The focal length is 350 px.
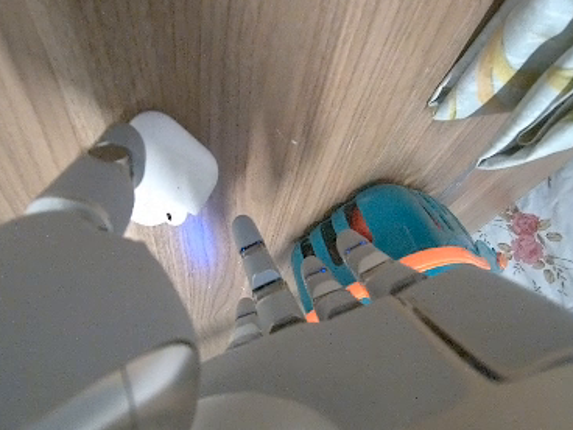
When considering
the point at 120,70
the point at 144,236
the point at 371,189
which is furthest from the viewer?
the point at 371,189

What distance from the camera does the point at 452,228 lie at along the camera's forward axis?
0.33 meters

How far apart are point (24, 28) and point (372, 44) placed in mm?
152

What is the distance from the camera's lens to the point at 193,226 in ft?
0.80

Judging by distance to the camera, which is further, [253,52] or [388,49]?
[388,49]

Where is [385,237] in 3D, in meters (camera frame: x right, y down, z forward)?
(0.077, 0.017, 0.287)

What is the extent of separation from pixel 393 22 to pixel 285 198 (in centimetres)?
13.0

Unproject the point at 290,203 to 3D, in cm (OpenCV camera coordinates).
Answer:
(0.2, -0.8, 28.5)

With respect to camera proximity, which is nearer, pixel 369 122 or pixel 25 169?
pixel 25 169

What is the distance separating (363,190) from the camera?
327 millimetres

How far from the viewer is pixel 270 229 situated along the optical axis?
12.11 inches

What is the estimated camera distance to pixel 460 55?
0.23 m

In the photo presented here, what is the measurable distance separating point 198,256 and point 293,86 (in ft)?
0.53

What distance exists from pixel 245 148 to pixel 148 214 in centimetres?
6.7

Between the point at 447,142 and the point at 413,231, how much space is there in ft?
0.30

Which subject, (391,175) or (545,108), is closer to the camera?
(545,108)

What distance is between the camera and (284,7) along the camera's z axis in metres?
0.14

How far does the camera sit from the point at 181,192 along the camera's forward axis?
16.3 centimetres

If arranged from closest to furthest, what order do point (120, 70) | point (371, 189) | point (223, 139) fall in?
point (120, 70), point (223, 139), point (371, 189)

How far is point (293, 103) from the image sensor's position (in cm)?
19.2

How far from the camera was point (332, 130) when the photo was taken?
0.23m

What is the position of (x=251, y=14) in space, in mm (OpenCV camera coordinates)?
(-15, -72, 139)

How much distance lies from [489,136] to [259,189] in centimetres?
24.4
